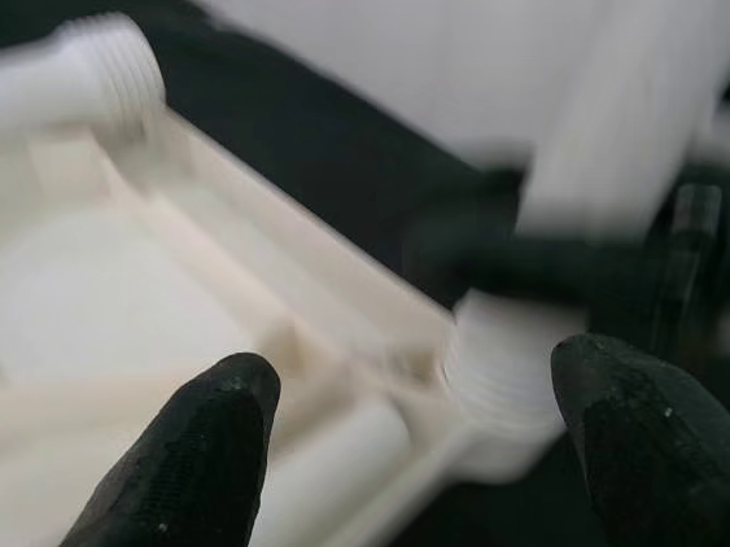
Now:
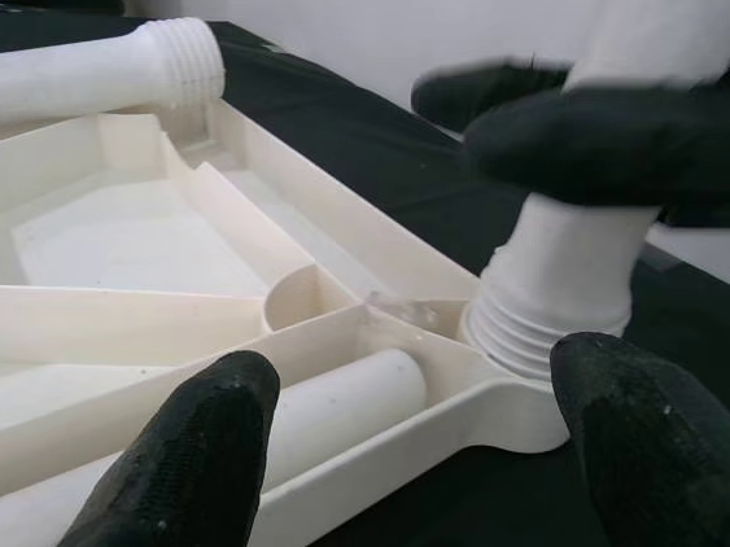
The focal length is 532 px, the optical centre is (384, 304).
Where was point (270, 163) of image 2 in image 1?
[223, 181]
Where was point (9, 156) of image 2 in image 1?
out of view
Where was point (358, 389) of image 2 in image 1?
[349, 454]
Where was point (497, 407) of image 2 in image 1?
[475, 450]
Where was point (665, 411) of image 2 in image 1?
on the gripper
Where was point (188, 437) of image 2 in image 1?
on the gripper
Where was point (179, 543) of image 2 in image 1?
on the gripper
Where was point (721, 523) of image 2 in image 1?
on the gripper
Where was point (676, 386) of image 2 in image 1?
on the gripper
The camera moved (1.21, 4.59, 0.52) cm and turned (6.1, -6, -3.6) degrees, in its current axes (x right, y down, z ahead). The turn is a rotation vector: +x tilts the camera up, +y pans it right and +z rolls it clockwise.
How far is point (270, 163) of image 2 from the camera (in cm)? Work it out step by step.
In image 1: (223, 181)
Lens distortion: small
Corrected for the turn = (223, 181) rotated by (-6.1, 6, 3.6) degrees = (290, 234)
Shift in y = 234 − 163 = 71 px
Pixels from centre = 234 − 304 = -70 px
Depth = (focal length × move down − pixels from centre × move ahead) / shift = (532 × 4.59 − (-70) × 0.52) / 71 = (2441.88 − (-36.4)) / 71 = 2478.28 / 71 = 34.9 cm
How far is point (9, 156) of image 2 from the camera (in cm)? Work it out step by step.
In image 1: out of view, so can't triangulate
Estimated depth ≈ 28.5 cm
